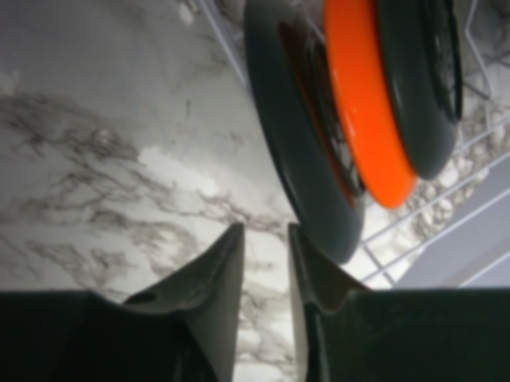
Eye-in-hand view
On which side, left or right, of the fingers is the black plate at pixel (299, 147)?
The answer is right.

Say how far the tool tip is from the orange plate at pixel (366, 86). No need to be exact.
About 8 cm from the orange plate at pixel (366, 86).

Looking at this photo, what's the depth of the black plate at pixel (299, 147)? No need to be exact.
Depth: 13 cm.

